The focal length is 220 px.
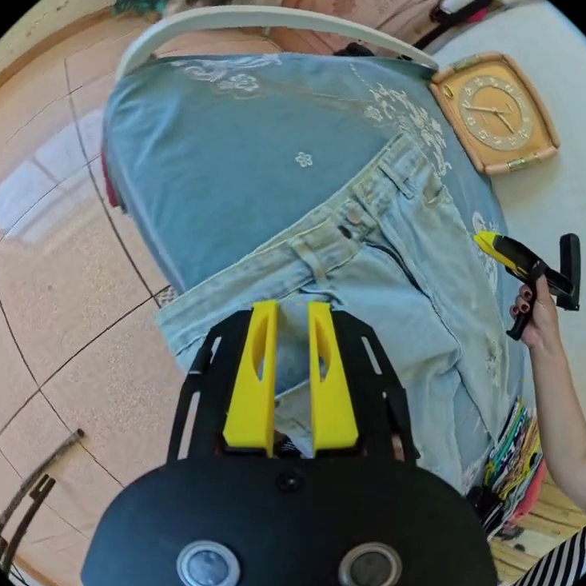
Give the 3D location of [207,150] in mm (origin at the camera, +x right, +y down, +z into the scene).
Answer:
(-112, -191, 254)

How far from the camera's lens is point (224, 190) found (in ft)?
0.866

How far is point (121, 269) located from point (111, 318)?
0.195 metres

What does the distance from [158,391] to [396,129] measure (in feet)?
3.797

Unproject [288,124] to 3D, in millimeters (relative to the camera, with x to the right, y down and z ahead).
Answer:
(-7, -275, 309)

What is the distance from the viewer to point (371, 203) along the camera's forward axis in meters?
0.351

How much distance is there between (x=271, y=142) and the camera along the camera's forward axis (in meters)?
0.295

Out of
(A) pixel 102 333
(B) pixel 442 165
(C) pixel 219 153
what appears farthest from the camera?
(A) pixel 102 333

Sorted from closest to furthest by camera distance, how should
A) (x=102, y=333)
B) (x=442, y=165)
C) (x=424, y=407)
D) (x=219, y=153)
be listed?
1. (x=219, y=153)
2. (x=424, y=407)
3. (x=442, y=165)
4. (x=102, y=333)

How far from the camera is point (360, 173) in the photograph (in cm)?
35.6

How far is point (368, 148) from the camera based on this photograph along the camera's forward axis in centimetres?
37.9

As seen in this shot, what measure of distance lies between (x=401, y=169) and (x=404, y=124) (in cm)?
19.3

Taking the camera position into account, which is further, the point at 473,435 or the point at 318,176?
the point at 473,435

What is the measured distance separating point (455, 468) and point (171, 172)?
1044 millimetres

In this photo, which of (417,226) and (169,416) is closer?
(417,226)

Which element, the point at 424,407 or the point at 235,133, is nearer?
the point at 235,133

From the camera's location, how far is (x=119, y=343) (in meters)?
0.698

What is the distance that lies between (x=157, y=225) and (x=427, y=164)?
22.67 inches

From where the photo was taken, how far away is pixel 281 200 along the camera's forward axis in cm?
29.6

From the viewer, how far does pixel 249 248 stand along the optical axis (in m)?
0.272

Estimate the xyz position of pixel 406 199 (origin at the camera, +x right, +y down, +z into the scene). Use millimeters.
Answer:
(227, -192, 401)

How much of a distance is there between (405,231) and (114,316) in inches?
38.21

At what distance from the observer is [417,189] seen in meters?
0.419
